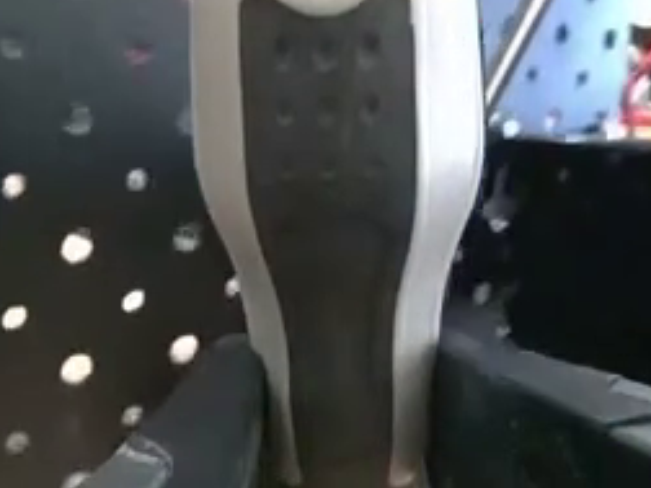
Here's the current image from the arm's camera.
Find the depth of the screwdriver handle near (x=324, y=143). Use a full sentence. From the look of it, the screwdriver handle near (x=324, y=143) is 8.2 centimeters from the camera.
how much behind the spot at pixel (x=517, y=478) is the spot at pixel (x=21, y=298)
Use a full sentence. The depth of the spot at pixel (x=21, y=298) exceeds that of the spot at pixel (x=517, y=478) by 7.2 centimeters.
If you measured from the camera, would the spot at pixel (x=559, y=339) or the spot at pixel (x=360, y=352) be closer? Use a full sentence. Comparing the spot at pixel (x=559, y=339) and the spot at pixel (x=360, y=352), the smaller distance from the camera belongs to the spot at pixel (x=360, y=352).
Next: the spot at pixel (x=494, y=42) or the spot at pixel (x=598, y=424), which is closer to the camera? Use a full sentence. From the camera's viewpoint, the closer of the spot at pixel (x=494, y=42) and the spot at pixel (x=598, y=424) is the spot at pixel (x=598, y=424).
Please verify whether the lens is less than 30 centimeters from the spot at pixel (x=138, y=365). Yes
